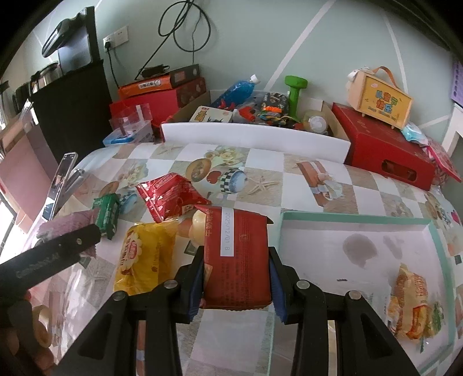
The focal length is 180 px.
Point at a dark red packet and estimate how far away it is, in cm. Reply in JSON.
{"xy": [237, 278], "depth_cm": 9.5}
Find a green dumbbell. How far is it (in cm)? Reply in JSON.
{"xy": [295, 82], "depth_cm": 41.6}
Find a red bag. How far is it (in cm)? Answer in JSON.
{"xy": [169, 195], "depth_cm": 19.0}
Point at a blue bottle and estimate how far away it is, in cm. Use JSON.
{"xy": [237, 94], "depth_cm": 47.9}
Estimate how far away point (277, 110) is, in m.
0.459
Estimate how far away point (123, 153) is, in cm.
33.2
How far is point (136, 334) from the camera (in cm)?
5.6
